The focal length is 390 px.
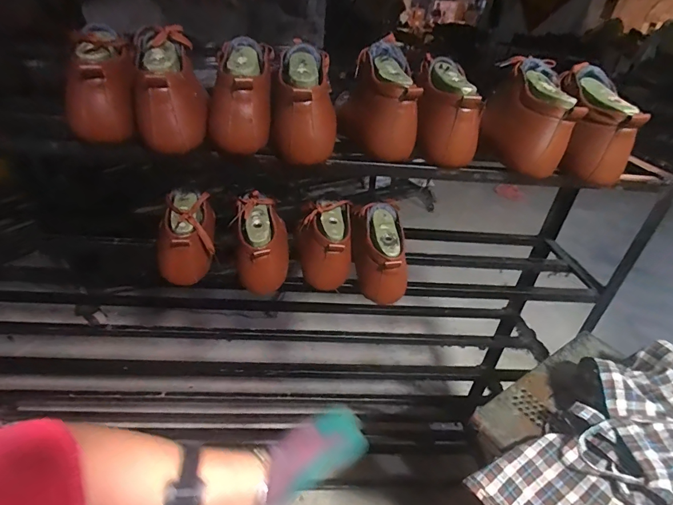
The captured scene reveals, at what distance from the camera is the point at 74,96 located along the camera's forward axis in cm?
48.7

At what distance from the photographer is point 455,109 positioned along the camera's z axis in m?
0.521

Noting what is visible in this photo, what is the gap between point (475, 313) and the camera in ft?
3.389

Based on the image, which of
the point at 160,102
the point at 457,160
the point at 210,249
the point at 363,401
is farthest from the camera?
the point at 363,401

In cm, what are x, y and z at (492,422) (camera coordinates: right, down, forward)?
(22.7, 24.8, 56.2)

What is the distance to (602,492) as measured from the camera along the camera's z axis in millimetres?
448

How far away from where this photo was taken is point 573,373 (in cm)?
62.0

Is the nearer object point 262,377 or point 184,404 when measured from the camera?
point 184,404

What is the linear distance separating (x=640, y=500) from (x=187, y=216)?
2.224 feet

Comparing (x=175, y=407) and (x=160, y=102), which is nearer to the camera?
(x=160, y=102)

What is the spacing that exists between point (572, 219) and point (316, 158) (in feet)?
8.033

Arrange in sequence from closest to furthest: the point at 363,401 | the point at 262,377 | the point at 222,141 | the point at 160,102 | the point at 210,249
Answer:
the point at 160,102
the point at 222,141
the point at 210,249
the point at 363,401
the point at 262,377

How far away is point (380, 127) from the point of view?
0.542 meters

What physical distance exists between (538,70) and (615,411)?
48.5 centimetres

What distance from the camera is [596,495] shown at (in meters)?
0.449

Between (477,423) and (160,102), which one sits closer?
(160,102)

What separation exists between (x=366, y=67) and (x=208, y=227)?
40.2 cm

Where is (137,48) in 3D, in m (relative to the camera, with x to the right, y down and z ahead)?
(-0.268, -0.276, 0.520)

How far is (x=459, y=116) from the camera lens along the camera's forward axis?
1.714 feet

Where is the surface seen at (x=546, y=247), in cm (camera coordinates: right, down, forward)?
(48.5, -1.1, 89.1)

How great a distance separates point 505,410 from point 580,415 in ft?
0.331

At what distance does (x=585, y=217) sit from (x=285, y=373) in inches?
84.86

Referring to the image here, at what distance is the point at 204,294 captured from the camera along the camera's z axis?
3.180 ft
